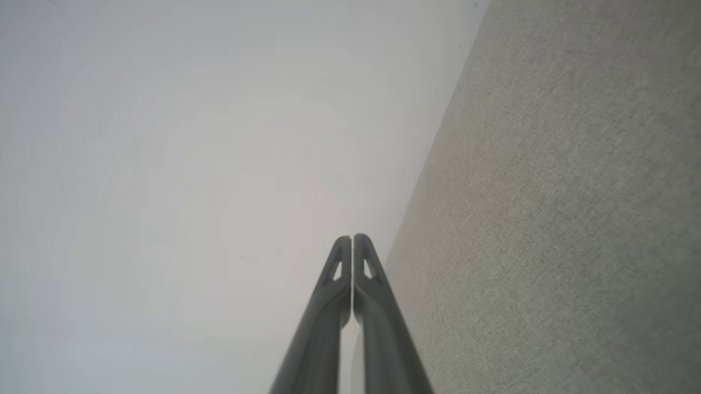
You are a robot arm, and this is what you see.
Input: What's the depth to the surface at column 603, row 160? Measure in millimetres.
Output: 146 mm
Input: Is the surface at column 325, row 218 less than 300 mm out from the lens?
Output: no
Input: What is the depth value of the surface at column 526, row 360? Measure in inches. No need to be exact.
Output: 7 in
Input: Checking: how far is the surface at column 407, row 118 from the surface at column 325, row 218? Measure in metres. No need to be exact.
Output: 0.31 m
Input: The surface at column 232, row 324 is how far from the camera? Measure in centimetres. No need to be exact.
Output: 86 cm
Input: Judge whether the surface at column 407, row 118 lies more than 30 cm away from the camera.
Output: yes
